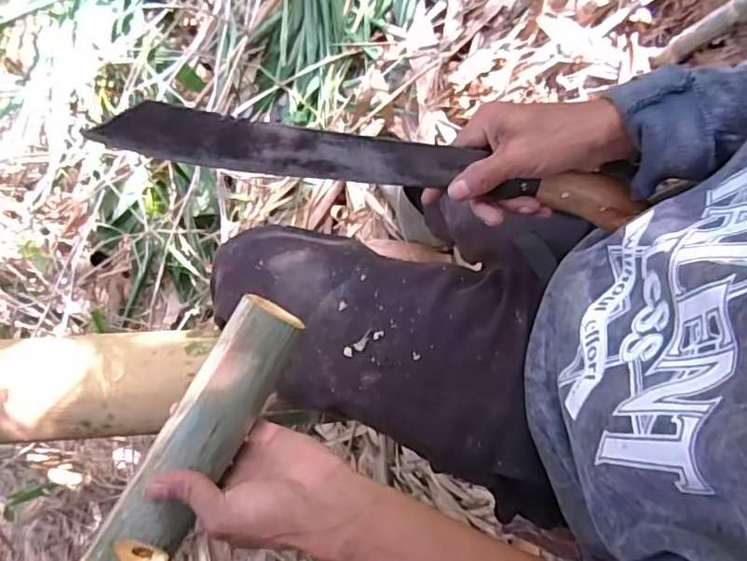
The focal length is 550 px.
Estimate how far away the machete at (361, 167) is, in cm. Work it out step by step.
Opposite edges: (98, 124), (642, 206)
Real size ≈ 41.4 cm
Apparent size = sqrt((642 - 98)^2 + (206 - 124)^2) = 550 px
Distance from the camera = focal length * real size / apparent size = 550 * 41.4 / 550 = 41.4 cm
